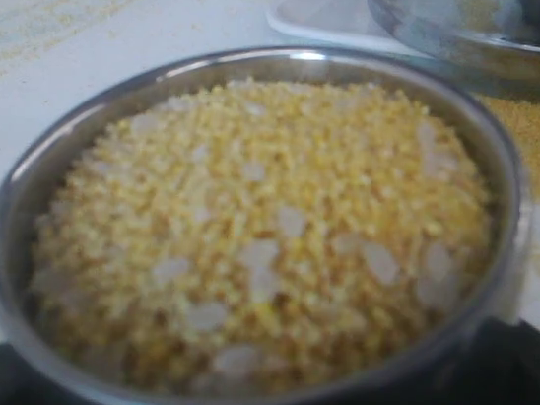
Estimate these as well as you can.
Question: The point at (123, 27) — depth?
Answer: 29.8 cm

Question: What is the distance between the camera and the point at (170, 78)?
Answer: 12.1 cm

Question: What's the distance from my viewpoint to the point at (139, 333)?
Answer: 7.8 cm

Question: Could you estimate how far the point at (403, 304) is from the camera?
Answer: 7.9 cm

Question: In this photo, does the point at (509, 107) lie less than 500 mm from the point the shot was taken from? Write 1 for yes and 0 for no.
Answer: 1

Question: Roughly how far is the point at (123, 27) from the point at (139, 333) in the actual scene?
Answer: 26.5 cm

